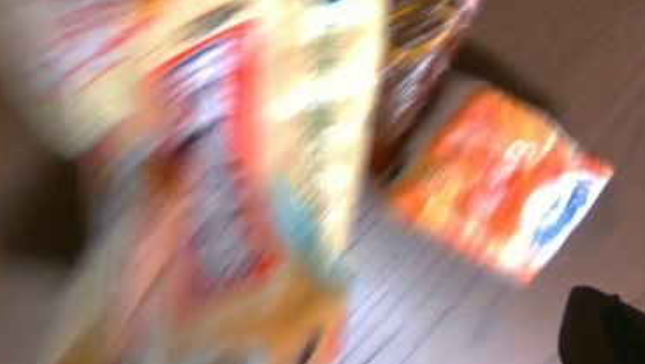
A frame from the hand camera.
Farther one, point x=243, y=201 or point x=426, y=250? point x=426, y=250
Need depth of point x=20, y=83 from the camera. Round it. 15 cm
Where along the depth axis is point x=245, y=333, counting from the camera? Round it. 18 cm
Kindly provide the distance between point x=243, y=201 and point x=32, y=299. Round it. 8 cm
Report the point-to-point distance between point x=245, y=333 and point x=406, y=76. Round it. 9 cm
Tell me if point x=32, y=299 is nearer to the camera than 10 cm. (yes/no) no
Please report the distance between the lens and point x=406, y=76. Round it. 18 cm
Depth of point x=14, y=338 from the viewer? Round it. 18 cm
